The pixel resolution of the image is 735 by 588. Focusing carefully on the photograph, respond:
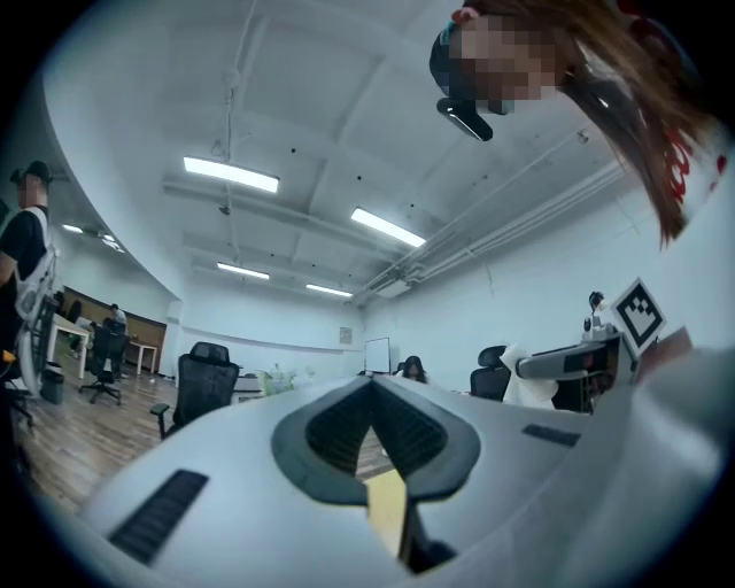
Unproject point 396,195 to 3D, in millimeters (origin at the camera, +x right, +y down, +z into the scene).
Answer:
(493, -1658, 2685)

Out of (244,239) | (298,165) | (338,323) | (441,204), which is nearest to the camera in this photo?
(298,165)

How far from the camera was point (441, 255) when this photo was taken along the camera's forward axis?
352.2 cm

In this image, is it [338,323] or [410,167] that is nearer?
[410,167]

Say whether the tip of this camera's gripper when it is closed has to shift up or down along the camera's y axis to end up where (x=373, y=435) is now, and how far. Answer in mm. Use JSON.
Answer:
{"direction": "down", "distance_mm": 1992}

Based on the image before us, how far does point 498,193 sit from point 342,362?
5.804m

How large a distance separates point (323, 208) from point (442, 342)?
3432mm

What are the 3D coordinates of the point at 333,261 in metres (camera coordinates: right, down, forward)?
(-0.849, -0.804, 4.224)

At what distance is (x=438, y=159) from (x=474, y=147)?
582 mm

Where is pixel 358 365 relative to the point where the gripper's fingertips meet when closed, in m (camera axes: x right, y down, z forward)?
(-0.302, 2.368, 5.407)

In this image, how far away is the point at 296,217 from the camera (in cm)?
287.1

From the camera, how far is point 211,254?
3.234 m

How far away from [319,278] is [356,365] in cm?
312.1

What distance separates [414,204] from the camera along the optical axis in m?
2.859

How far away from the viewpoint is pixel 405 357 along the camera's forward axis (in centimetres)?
399.5

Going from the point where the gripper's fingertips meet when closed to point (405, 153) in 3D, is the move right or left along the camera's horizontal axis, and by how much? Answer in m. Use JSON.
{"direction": "right", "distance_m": 0.533}

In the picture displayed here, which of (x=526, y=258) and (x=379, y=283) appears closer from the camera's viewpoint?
(x=526, y=258)

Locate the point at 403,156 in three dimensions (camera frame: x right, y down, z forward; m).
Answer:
(0.515, -1.961, 2.074)

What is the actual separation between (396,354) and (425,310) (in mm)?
1392

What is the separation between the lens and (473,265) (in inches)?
117.78

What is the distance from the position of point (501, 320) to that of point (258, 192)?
4542 millimetres

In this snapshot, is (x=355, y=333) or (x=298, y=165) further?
(x=355, y=333)

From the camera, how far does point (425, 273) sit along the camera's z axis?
3.381 meters

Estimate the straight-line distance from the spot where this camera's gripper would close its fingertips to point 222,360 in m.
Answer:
1.660

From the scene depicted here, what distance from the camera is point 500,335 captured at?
2.312 m

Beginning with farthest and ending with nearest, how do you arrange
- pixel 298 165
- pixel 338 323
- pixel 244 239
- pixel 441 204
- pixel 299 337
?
pixel 338 323
pixel 299 337
pixel 244 239
pixel 441 204
pixel 298 165

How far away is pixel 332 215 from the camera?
9.932ft
